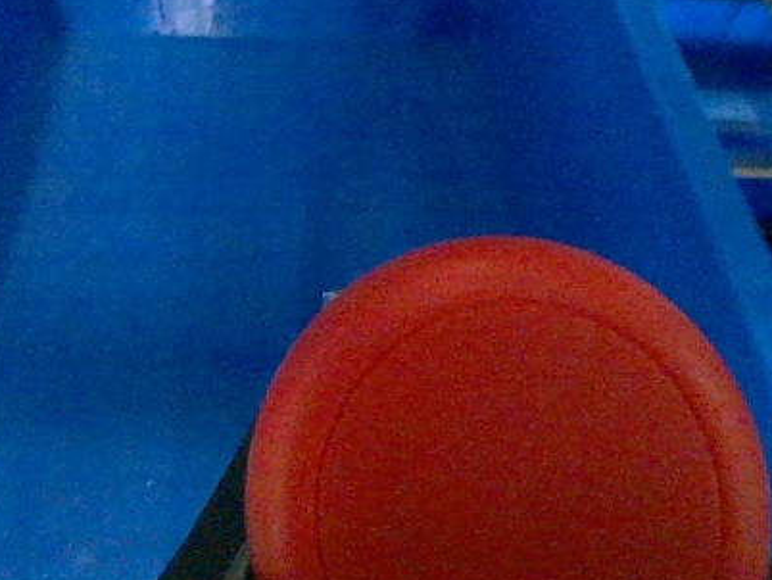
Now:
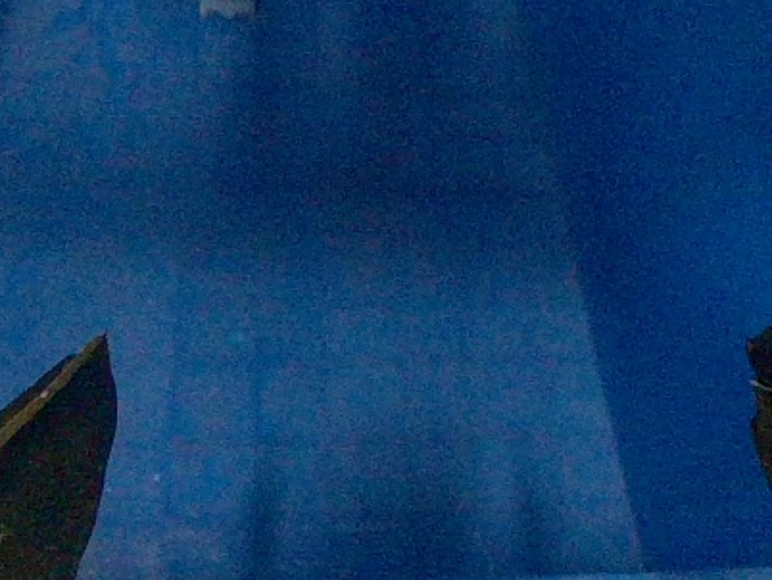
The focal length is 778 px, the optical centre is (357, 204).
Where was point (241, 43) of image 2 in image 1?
[239, 211]
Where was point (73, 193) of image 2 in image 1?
[80, 373]
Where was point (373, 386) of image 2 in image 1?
hidden
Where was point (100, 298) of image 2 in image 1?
[103, 482]
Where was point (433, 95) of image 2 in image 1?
hidden
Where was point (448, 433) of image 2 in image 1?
out of view
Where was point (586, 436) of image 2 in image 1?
out of view
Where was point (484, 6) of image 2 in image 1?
[472, 163]
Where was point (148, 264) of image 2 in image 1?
[149, 444]
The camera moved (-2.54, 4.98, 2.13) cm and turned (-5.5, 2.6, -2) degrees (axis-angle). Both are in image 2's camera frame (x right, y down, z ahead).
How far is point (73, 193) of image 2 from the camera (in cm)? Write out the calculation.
Same point in image 1: (80, 373)
Lens distortion: small
Without the rotation = (80, 373) rotated by (5.5, -2.6, 2) degrees = (40, 288)
Disparity in y = 288 − 193 = 95 px
Pixels from centre = 288 − 204 = 84 px
Depth = (focal length × move down − pixels from centre × move ahead) ÷ disparity = (778 × 4.98 − 84 × 2.13) ÷ 95 = (3874.44 − 178.92) ÷ 95 = 3695.52 ÷ 95 = 38.9 cm
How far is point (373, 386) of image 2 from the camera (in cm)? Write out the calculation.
Same point in image 1: hidden, so can't triangulate
Depth ≈ 34.3 cm
